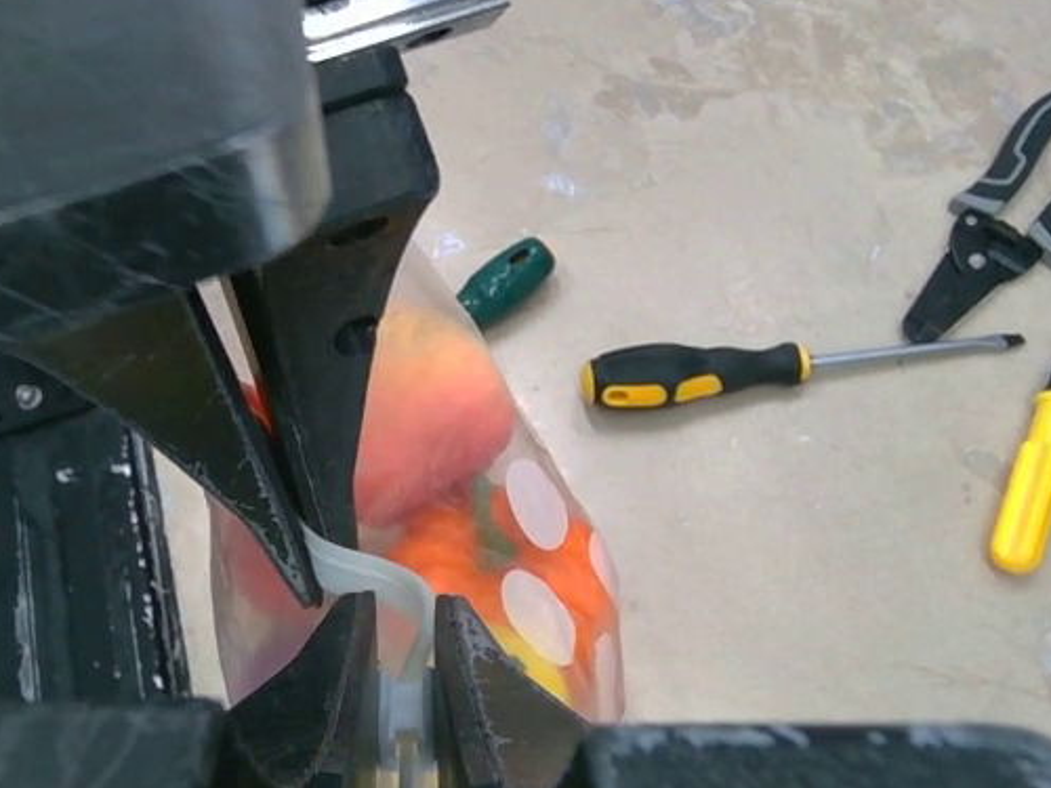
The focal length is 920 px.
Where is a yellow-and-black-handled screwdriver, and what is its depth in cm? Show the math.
Position in the image: (656, 375)
Endpoints: (582, 382), (1018, 346)
Apparent size = √((1018 − 582)² + (382 − 346)²) = 437 px
Actual size ≈ 20.1 cm
Depth = focal length × actual size ÷ apparent size = 920 × 20.1 ÷ 437 = 42.3 cm
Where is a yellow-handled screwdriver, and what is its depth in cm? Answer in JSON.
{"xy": [1039, 467], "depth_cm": 37.8}
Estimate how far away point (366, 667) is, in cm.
11.2
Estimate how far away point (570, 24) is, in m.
0.54
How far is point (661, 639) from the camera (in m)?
0.39
